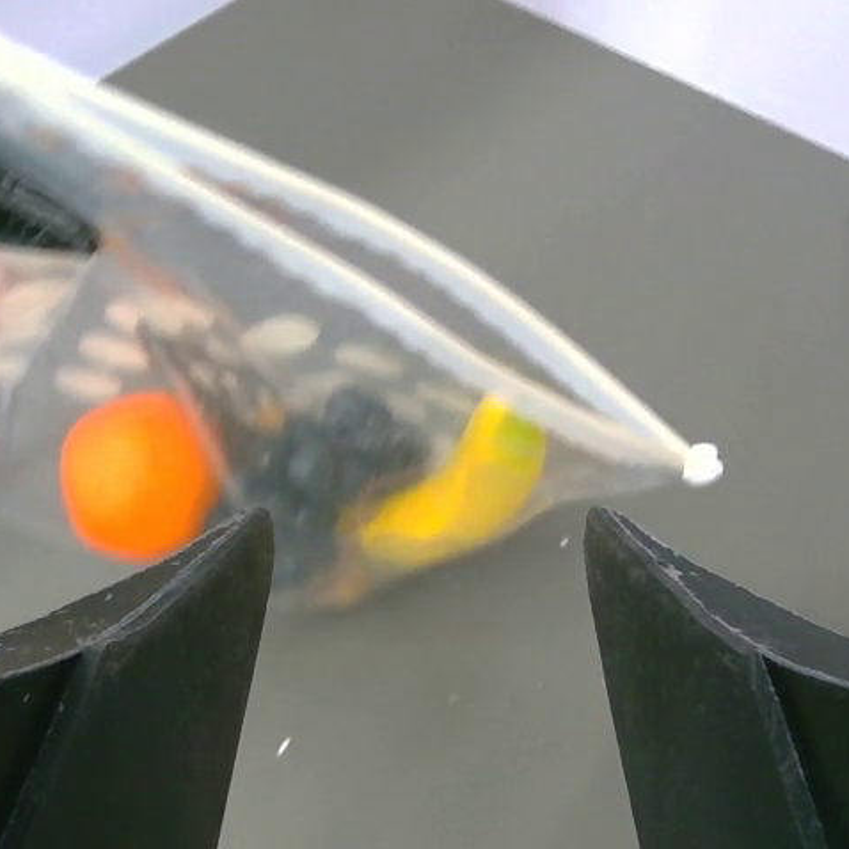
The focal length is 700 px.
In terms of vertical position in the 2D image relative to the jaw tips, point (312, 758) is further down.
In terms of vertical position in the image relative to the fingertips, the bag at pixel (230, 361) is further up.
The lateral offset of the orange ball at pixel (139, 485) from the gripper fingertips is 12.0 cm to the left.
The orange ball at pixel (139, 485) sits 28.1 cm from the camera.
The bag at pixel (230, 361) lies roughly 11.1 cm from the fingertips.
